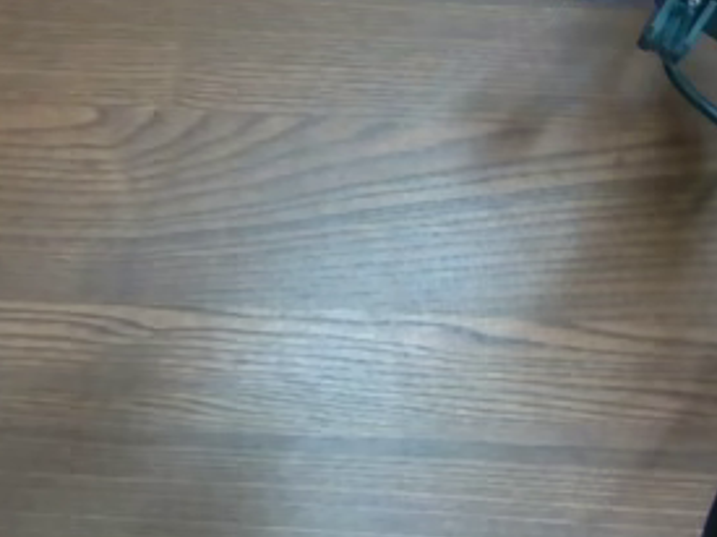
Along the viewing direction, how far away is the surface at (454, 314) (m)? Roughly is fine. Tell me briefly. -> Approximately 0.52m.
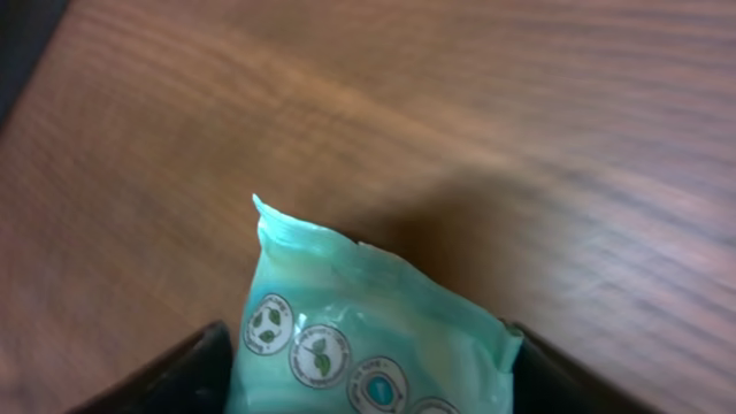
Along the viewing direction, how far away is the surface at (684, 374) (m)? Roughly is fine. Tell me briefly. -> Approximately 0.09m.
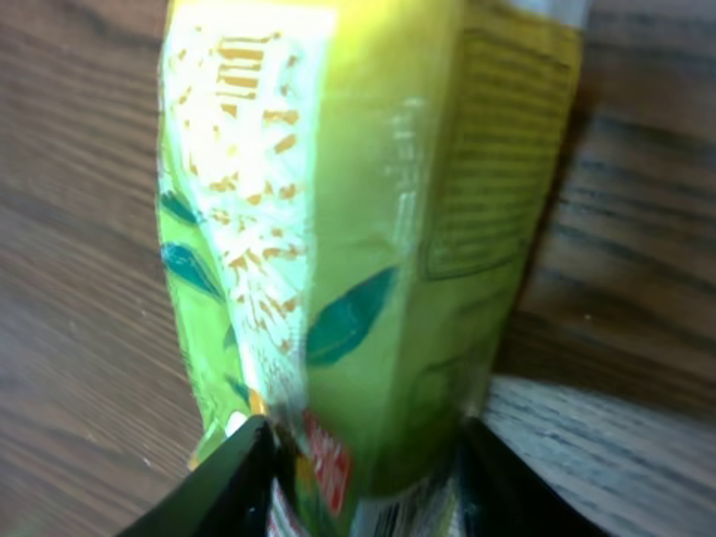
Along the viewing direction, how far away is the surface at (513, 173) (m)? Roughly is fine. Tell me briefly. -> Approximately 0.09m.
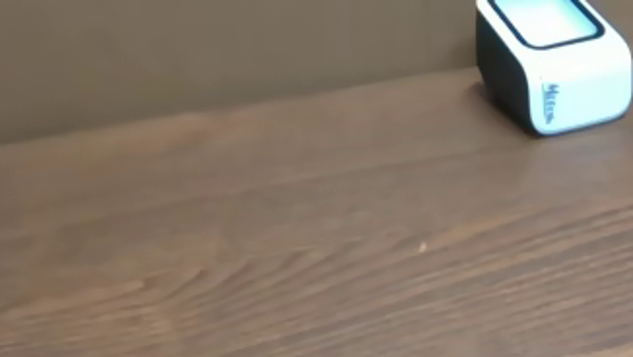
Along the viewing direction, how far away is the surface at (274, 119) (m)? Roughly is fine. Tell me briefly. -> Approximately 0.58m.
